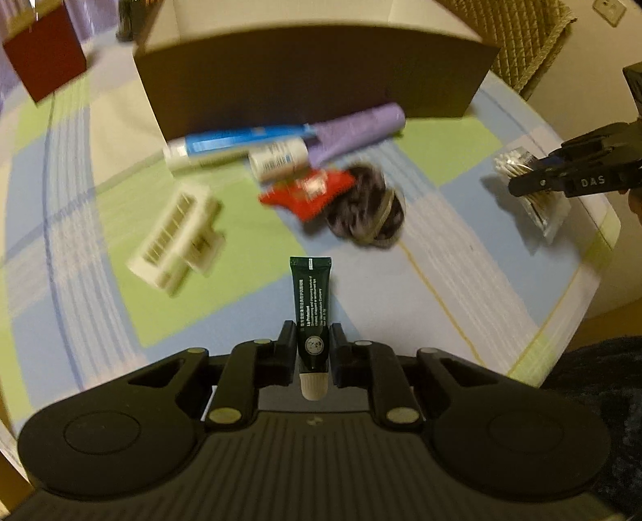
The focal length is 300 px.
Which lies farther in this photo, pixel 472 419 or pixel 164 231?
pixel 164 231

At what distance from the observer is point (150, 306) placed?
20.7 centimetres

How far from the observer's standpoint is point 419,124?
1.009 feet

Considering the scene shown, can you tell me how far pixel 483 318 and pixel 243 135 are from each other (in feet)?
0.866

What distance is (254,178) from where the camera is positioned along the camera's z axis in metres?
0.257

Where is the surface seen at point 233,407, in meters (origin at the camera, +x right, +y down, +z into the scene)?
(-0.020, 0.034, 0.063)

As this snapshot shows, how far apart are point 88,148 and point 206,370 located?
12.98 inches

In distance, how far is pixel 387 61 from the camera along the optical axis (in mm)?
225

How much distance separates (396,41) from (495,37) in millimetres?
759

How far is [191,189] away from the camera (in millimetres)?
217

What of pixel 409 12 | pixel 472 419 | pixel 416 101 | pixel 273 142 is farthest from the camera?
pixel 409 12

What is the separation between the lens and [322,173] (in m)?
0.216

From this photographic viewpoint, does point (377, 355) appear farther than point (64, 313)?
No

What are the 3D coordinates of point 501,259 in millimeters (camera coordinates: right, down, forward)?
(173, 0, 254)

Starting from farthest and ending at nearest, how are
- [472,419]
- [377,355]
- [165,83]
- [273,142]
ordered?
[273,142], [165,83], [377,355], [472,419]

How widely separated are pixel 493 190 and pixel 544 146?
176 millimetres

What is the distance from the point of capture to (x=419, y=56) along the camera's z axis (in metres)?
0.223

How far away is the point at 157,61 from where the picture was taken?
165mm

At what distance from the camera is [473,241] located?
10.12 inches

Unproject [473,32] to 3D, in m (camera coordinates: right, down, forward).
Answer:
(0.174, -0.257, 0.237)

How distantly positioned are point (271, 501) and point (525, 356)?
27.1cm

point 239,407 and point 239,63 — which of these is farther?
point 239,63

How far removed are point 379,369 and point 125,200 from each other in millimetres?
267
